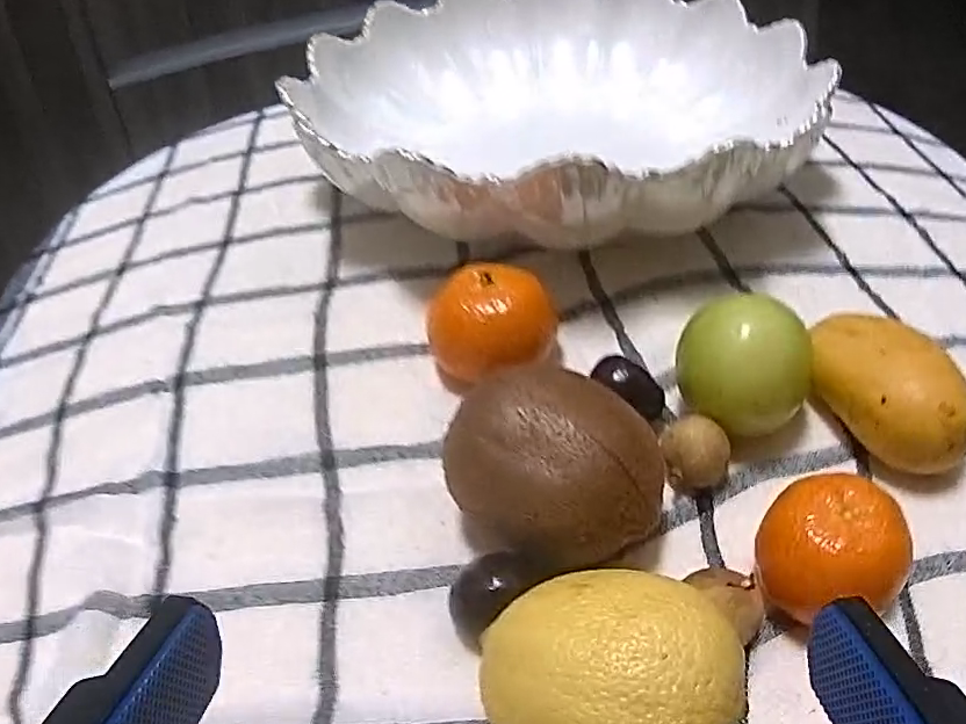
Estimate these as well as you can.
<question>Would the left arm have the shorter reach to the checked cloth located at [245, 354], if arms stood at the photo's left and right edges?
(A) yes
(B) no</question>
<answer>(A)</answer>
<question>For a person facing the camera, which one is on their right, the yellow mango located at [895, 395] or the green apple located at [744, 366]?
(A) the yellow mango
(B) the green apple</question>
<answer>(B)</answer>
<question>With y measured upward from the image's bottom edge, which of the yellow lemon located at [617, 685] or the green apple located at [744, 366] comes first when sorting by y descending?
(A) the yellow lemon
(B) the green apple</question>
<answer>(B)</answer>
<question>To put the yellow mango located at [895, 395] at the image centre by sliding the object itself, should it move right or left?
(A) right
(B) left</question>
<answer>(B)</answer>
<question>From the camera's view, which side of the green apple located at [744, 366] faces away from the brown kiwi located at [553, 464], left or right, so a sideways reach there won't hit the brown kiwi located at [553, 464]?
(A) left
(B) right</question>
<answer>(B)</answer>
